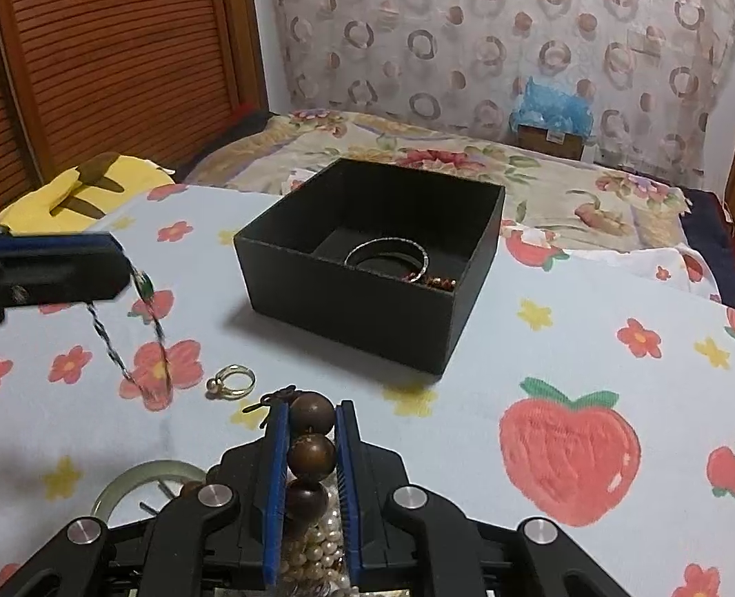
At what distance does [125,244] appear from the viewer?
34.6 centimetres

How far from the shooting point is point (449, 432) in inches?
7.72

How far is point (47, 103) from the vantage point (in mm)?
643

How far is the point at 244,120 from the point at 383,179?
3.785ft

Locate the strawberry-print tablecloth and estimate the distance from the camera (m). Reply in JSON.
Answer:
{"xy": [624, 396], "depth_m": 0.204}

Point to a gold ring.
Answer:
[234,380]

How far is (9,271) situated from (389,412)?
0.575 feet

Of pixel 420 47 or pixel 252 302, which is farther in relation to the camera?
pixel 420 47

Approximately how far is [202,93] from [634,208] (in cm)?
128.2

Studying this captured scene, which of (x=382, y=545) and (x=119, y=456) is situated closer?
(x=382, y=545)

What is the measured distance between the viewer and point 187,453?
0.613ft

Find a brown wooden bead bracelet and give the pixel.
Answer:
(311, 450)

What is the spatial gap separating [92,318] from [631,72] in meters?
2.124

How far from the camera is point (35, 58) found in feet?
1.878

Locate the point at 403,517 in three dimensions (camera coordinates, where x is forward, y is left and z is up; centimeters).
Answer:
(7.4, -0.8, -4.2)

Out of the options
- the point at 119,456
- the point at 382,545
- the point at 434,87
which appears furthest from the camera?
the point at 434,87

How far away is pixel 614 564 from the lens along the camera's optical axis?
135 mm

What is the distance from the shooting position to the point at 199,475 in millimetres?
176

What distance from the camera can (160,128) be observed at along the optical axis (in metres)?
0.985

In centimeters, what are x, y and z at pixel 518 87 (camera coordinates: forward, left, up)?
(175.2, -74.2, 99.4)
